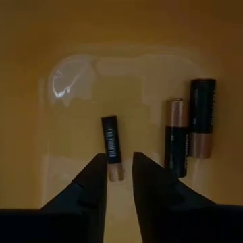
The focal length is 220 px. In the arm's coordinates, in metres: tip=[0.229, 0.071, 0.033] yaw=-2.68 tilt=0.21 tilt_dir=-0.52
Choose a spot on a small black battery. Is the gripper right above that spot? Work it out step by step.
Small black battery: pixel (111, 148)
Where the gripper would land: (115, 141)
Error right in the picture ≈ -0.002 m
Error up in the picture ≈ -0.004 m
Picture right, in the arm's axes = (cos(yaw), sin(yaw)) = (cos(-2.68), sin(-2.68)) = (-0.895, -0.445)
Picture up, in the arm's axes = (-sin(yaw), cos(yaw)) = (0.445, -0.895)
Move = error right × picture right + error up × picture up = -0.002 × (-0.895, -0.445) + (-0.004) × (0.445, -0.895) = (0.000, 0.004) m
Goal = tip + move = (0.229, 0.071) + (0.000, 0.004) = (0.229, 0.075) m
Distance to move = √(0.000² + 0.004²) = 0.004 m
Lined up (within 0.02 m)? 0.004 < 0.02, so yes
